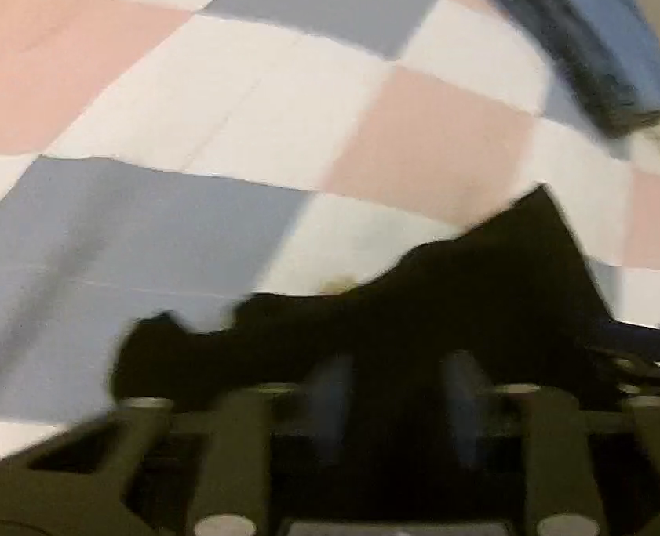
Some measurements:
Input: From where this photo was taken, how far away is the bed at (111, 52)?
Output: 10.5 in
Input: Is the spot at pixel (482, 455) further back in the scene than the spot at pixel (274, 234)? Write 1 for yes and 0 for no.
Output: 0
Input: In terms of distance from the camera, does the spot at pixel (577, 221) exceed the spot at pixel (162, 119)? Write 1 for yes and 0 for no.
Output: 1
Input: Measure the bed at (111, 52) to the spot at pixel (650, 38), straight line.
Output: 23.2 in
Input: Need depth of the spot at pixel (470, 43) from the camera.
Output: 16.8 in
